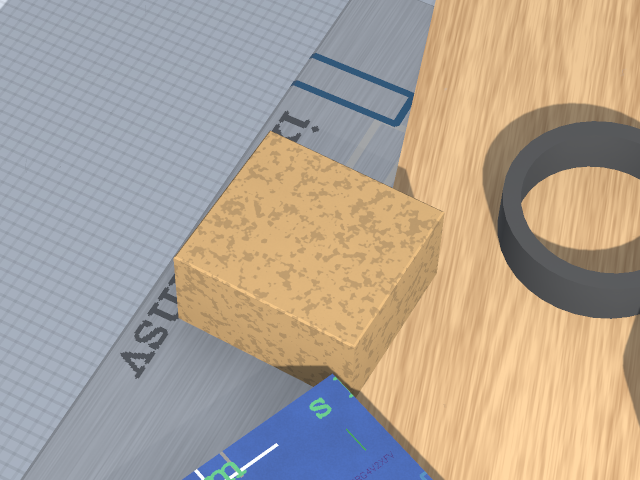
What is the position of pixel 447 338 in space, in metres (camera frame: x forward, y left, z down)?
(0.797, -0.056, 0.043)

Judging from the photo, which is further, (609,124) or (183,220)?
(183,220)

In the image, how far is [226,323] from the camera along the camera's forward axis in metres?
0.780

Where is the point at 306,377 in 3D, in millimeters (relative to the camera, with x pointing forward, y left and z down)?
(778, 6, 59)

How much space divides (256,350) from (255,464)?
7.2 cm

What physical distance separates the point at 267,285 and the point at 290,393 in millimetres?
56

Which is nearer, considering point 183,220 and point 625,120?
point 625,120

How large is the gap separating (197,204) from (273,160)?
0.856 meters

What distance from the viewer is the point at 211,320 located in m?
0.785

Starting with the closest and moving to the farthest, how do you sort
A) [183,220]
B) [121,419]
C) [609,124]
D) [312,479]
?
[312,479] → [121,419] → [609,124] → [183,220]

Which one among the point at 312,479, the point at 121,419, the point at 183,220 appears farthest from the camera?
the point at 183,220

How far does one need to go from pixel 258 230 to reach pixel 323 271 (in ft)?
0.112

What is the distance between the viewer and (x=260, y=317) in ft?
2.492

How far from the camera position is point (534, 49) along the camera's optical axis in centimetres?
89.3

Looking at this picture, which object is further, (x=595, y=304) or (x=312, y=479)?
(x=595, y=304)

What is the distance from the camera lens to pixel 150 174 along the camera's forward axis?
1659 millimetres

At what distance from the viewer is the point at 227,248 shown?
763mm

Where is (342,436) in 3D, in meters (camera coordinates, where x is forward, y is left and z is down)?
(0.733, -0.009, 0.079)

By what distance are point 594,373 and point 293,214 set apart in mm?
148

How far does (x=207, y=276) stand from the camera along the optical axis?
75.7 cm

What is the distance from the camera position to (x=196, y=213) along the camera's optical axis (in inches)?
64.39

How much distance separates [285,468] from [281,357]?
6.6cm

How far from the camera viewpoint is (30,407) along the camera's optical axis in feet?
4.986
